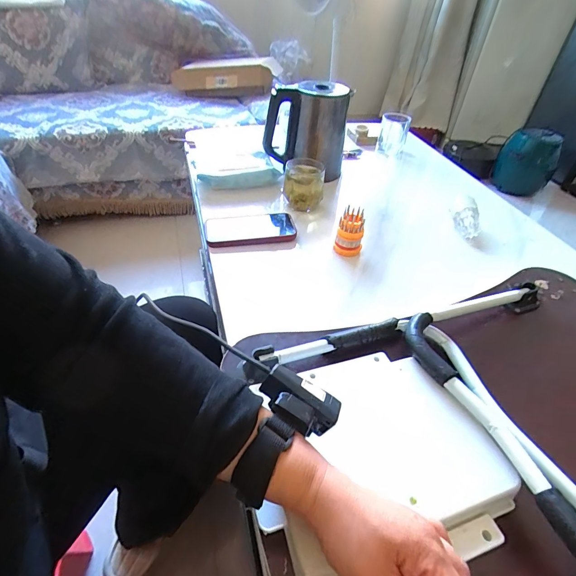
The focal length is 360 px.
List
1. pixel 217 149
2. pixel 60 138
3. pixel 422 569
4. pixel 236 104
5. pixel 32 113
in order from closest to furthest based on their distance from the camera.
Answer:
pixel 422 569 < pixel 217 149 < pixel 60 138 < pixel 32 113 < pixel 236 104

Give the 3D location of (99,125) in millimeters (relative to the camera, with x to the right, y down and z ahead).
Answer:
(-676, -583, 1274)

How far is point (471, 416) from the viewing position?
1.199 feet

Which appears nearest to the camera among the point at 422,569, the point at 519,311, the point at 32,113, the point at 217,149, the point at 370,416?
the point at 422,569

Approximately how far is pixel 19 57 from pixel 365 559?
204.6cm

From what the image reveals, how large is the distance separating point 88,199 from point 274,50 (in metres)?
1.134

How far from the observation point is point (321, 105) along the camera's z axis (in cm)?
75.5

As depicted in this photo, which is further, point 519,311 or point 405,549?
point 519,311

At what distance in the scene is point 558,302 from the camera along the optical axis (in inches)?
21.66

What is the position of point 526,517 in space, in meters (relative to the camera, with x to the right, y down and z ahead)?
(0.221, 0.213, 0.329)

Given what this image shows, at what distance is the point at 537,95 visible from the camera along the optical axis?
187.8 centimetres

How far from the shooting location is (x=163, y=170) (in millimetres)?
1374

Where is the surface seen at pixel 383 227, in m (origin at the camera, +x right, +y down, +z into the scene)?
(0.195, -0.124, 0.728)

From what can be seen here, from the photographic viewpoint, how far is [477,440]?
358 millimetres

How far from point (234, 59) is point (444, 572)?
2.084 m

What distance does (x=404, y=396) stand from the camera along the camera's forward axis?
1.368ft

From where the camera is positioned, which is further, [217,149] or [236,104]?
[236,104]

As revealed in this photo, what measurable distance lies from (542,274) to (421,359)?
1.176 ft

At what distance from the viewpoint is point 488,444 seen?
35.1 centimetres

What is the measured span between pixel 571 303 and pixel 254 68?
5.073 feet

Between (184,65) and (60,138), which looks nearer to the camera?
(60,138)

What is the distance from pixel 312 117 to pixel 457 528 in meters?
0.741

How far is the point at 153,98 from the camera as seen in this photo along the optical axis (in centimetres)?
156.8
